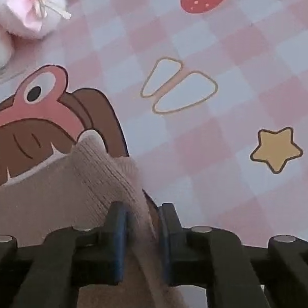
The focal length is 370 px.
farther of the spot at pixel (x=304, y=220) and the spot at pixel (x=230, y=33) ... the spot at pixel (x=230, y=33)
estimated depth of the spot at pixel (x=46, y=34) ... 12 inches
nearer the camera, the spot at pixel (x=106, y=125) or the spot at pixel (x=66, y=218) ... the spot at pixel (x=66, y=218)
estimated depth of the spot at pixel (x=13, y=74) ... 12 inches
